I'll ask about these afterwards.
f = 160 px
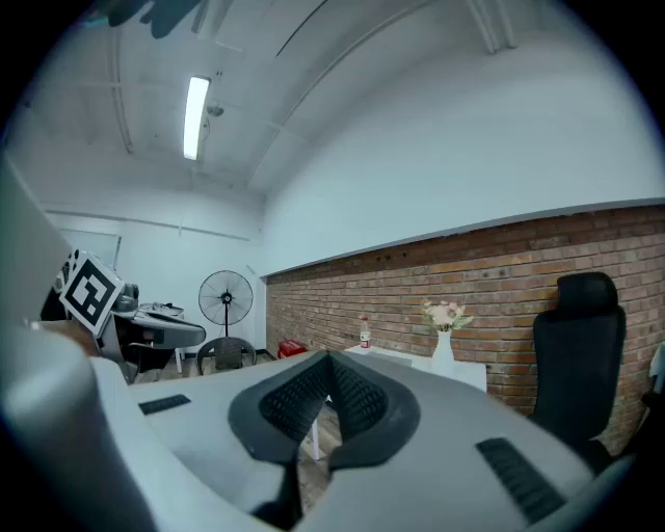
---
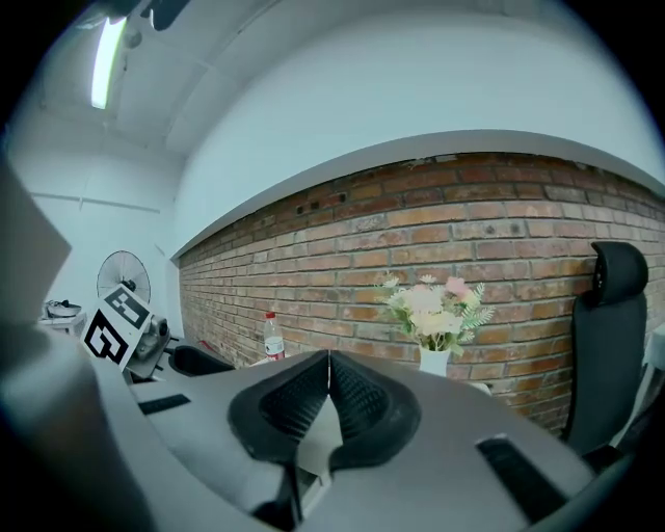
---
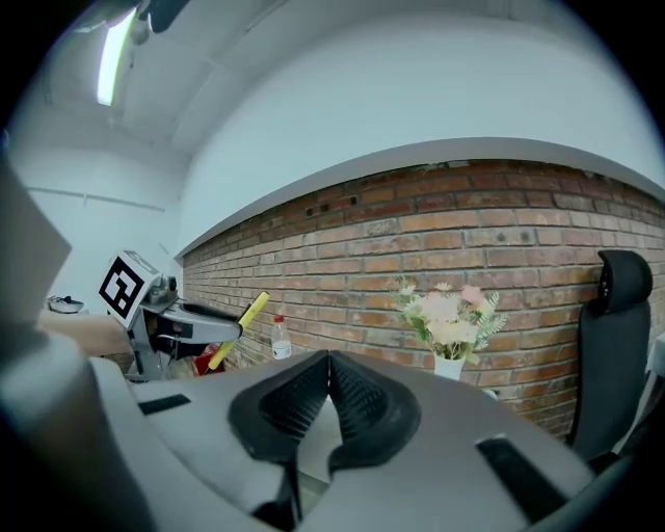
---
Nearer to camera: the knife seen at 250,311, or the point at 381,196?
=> The knife seen at 250,311.
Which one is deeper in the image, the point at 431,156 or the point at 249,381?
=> The point at 431,156.
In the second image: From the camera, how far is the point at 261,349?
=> 0.70 meters.
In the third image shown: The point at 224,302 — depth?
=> 0.93 meters.
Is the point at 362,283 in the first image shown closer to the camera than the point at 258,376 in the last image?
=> No.
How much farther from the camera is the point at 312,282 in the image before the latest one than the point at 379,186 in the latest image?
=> 0.10 meters.
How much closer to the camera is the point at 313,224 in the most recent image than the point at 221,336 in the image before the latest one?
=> 0.33 meters.
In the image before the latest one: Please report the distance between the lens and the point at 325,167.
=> 0.43 meters.
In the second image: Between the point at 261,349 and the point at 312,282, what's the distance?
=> 0.48 meters.
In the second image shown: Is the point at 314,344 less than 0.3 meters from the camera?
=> No.
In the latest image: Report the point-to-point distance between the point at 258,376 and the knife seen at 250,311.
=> 0.15 meters.
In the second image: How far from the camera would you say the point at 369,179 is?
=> 0.48 meters.
